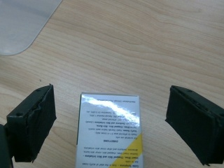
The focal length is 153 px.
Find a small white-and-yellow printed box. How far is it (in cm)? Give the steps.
Pixel: (108, 131)
Edges: (78, 130), (141, 130)
Size in the image = 141 - 78 = 63 px
Physical size: about 4.4 cm
Depth = focal length * physical size / size in the image = 153 * 4.4 / 63 = 10.7 cm
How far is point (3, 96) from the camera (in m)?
0.16
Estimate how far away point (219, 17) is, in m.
0.21
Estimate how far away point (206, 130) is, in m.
0.07
